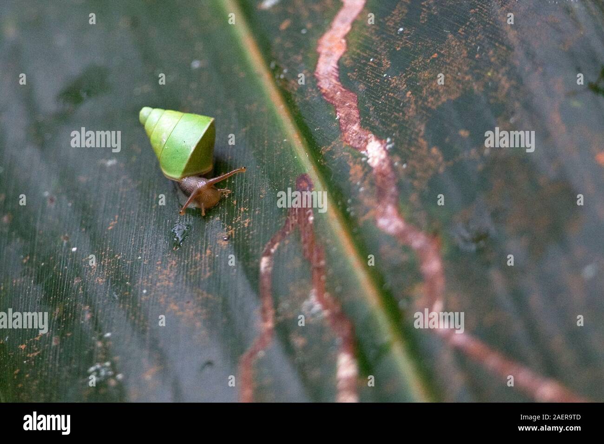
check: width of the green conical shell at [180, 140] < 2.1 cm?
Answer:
yes
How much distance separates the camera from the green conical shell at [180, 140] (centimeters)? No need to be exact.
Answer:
9 cm
